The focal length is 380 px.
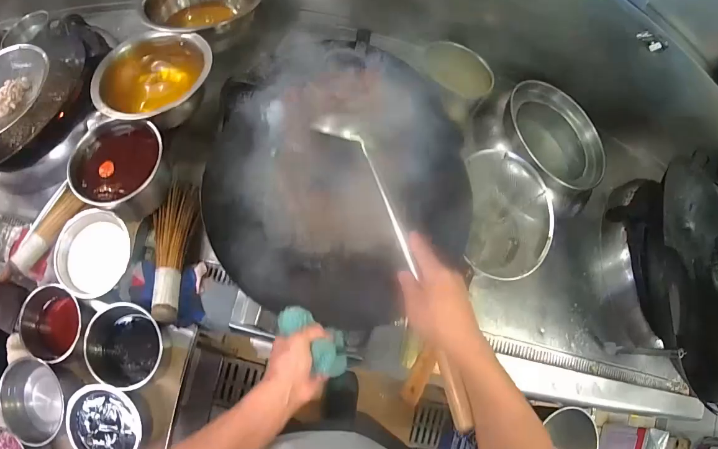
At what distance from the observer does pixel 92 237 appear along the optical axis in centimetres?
59.9

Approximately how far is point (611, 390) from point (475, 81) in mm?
872

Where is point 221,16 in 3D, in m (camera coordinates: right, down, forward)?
(-0.373, -0.648, 0.979)

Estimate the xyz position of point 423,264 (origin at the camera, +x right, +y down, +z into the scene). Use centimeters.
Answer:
(8.2, 4.8, 47.3)

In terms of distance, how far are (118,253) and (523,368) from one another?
890 mm

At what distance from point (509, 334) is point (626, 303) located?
1.402ft

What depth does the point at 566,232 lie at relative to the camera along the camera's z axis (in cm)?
94.3

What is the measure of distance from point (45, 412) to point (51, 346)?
0.481 feet

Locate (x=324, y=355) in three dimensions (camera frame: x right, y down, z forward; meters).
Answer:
(-0.042, 0.168, 0.469)

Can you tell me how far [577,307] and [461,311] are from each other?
67.3cm

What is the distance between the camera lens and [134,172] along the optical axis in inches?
24.62

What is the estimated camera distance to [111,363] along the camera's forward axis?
595 mm

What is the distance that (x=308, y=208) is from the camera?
2.161 feet

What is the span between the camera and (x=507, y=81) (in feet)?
3.09

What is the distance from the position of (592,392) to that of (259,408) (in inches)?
33.19

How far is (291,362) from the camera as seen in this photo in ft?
1.48

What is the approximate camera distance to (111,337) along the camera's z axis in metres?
0.59

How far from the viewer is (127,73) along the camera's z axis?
2.311 ft
